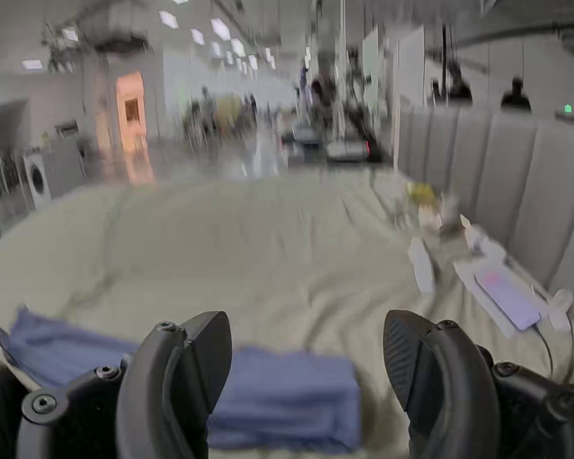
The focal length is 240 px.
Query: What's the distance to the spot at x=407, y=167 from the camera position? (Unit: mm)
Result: It's about 982 millimeters away.
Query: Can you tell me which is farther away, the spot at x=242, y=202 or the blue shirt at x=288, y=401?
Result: My answer is the spot at x=242, y=202.
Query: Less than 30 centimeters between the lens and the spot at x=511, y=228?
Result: nope
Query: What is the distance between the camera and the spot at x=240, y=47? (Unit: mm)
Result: About 5900 millimeters from the camera.
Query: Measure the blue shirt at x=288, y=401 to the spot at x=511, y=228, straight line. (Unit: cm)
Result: That's roughly 61.4 centimeters.
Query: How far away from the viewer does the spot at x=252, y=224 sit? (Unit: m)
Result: It's 0.698 meters away.
